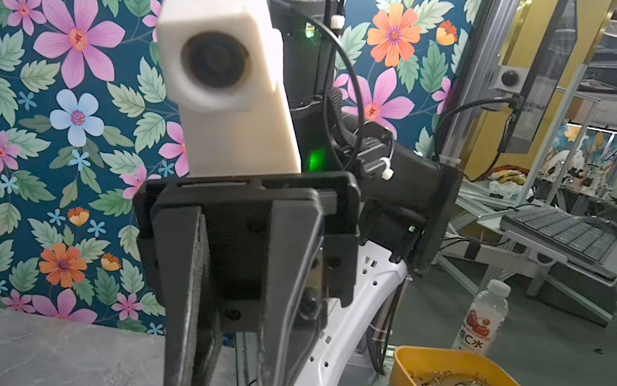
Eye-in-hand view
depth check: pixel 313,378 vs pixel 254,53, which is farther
Pixel 313,378
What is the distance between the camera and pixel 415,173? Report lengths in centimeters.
About 44.6 cm
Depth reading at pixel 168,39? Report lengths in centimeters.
About 12.2 cm
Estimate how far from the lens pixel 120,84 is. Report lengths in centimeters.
About 62.7 cm
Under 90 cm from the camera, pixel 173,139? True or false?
True
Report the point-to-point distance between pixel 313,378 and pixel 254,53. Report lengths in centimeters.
About 41.0 cm
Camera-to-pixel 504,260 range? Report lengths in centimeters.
About 80.3 cm
